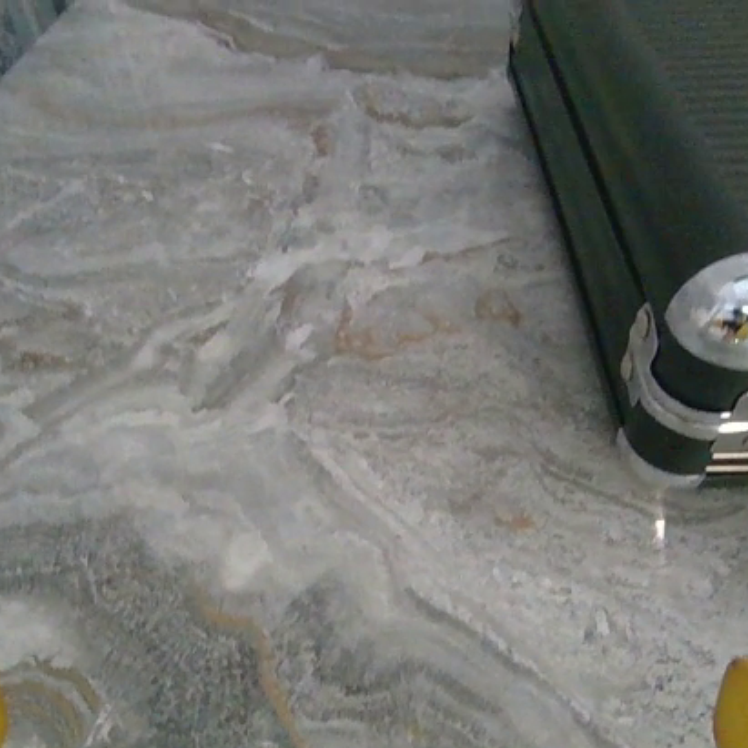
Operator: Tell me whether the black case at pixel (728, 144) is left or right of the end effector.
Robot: right
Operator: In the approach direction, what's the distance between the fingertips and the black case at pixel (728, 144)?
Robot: 97 mm
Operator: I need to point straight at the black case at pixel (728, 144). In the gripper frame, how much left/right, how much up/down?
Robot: right: 81 mm, up: 63 mm
